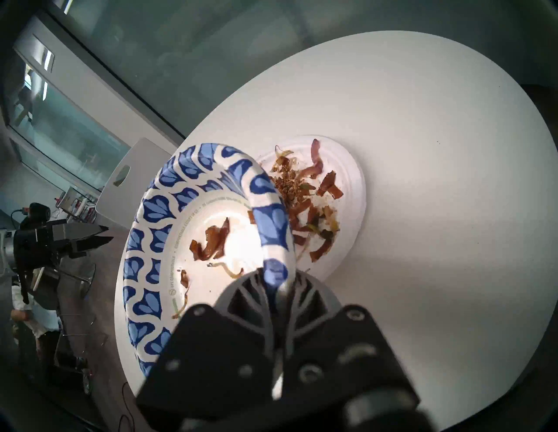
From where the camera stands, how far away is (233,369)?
5.1cm

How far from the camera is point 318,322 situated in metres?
0.071

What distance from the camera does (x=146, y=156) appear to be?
3.410 ft

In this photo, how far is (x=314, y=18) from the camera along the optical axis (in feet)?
1.907

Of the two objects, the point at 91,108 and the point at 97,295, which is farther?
the point at 97,295

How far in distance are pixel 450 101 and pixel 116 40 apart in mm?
1248

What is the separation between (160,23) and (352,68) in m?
0.798

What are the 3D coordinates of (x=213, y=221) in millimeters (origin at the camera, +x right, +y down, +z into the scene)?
(-55, 9, 184)

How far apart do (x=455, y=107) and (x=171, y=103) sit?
4.022 ft

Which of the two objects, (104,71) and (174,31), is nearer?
(174,31)

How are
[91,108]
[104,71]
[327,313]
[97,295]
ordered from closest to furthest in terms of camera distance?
1. [327,313]
2. [104,71]
3. [91,108]
4. [97,295]

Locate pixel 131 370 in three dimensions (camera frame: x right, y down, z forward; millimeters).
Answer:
(-254, 280, 304)

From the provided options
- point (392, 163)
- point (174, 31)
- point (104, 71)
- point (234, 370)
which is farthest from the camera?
point (104, 71)

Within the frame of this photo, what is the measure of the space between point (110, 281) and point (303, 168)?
9.800 feet

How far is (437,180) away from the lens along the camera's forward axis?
0.670 ft

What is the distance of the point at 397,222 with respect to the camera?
20.7cm

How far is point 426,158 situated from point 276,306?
0.236 metres

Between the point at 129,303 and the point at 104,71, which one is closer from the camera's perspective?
the point at 129,303

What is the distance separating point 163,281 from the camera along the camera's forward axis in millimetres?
184

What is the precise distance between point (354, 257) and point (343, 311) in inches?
6.00

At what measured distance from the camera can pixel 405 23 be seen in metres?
0.482

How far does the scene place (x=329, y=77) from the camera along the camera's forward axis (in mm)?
420

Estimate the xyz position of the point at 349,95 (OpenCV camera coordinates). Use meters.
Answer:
(0.128, -0.203, 0.353)
